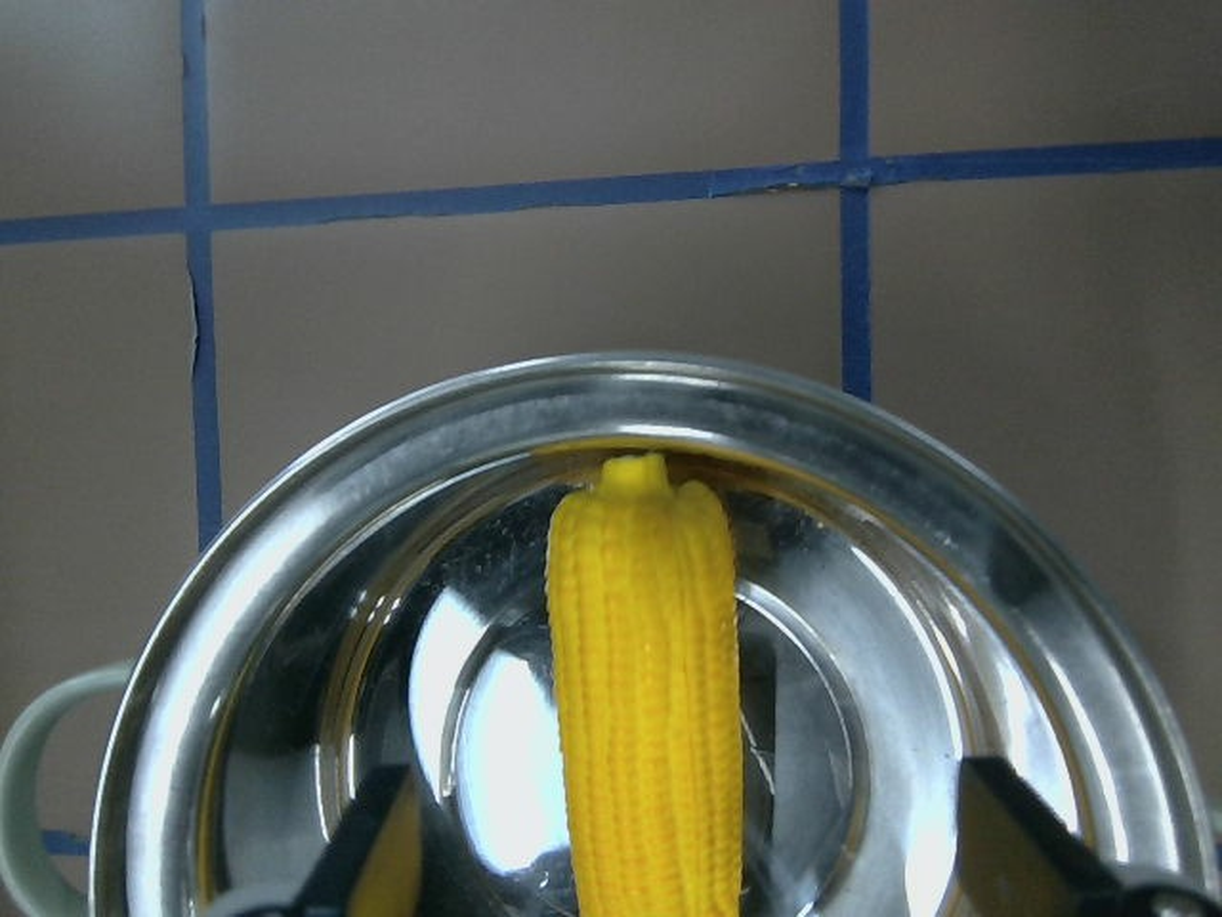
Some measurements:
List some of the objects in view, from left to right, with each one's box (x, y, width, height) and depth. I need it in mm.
- silver metal bowl: [92, 355, 1124, 562], 257 mm
- yellow corn cob: [546, 455, 197, 462], 216 mm

